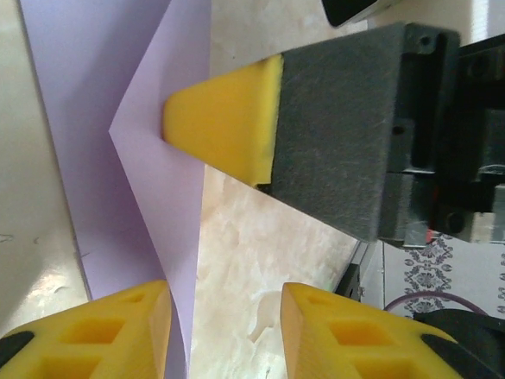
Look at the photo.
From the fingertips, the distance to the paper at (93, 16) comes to 9.7 centimetres.
